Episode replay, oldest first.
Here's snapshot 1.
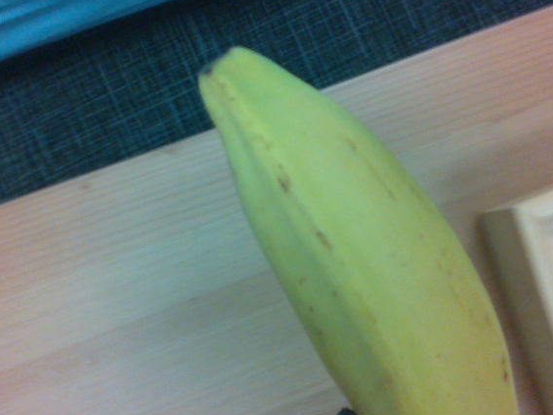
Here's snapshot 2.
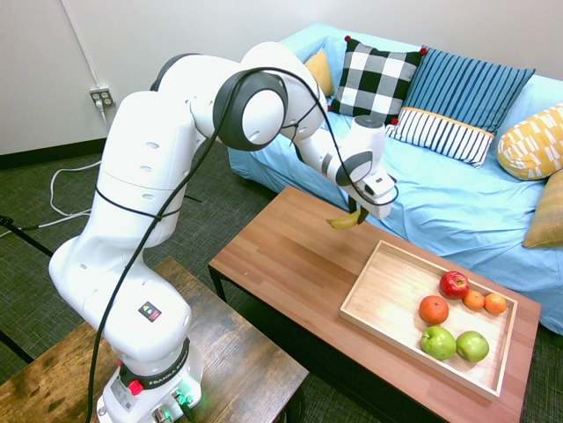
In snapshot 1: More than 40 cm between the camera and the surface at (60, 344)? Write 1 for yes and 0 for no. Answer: 0
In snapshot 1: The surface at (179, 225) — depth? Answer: It's roughly 25.6 cm from the lens.
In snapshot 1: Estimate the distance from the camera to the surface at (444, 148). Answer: The surface at (444, 148) sits about 26.1 cm away.
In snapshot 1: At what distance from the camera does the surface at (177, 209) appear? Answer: Estimated at 25.6 cm.
